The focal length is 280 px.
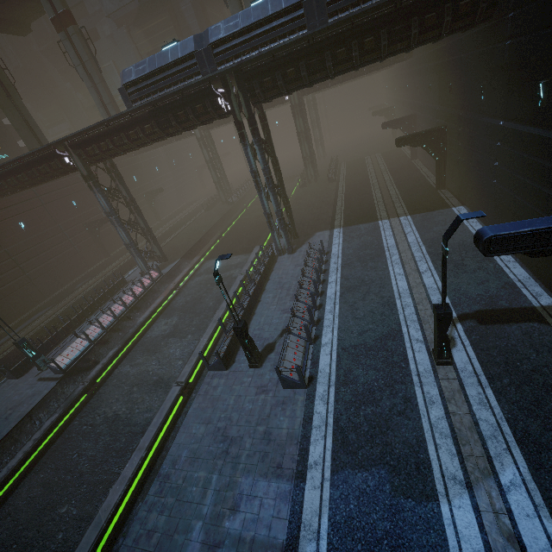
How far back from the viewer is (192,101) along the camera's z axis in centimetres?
1655

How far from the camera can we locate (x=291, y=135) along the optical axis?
69812 millimetres

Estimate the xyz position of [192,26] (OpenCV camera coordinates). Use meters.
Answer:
(-10.42, -31.27, 34.56)

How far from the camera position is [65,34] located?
2547cm

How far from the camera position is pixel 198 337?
17.7m

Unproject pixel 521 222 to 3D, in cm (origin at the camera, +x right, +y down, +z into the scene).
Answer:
(680, -149, 764)

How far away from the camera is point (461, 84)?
1770 cm

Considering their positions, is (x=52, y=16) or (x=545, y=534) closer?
(x=545, y=534)

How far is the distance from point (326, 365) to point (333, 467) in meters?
3.88

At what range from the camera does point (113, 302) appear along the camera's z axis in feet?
69.7

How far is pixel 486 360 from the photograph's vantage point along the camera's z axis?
9.81m

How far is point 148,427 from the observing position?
473 inches

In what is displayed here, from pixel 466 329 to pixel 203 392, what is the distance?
11.4 meters

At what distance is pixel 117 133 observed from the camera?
18828 millimetres

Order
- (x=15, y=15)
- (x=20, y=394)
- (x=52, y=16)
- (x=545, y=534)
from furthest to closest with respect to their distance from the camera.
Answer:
(x=15, y=15) > (x=52, y=16) > (x=20, y=394) > (x=545, y=534)

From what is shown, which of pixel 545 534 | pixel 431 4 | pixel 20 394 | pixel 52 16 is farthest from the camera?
pixel 52 16

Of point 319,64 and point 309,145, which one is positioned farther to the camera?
point 309,145

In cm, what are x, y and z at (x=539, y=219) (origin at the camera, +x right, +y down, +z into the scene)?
(716, -154, 750)

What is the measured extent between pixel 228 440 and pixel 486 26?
21.9 m

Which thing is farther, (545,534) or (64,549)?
(64,549)

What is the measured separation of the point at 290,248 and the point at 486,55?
14.9 m

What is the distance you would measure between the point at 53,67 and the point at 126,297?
2351 inches

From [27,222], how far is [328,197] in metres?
31.7
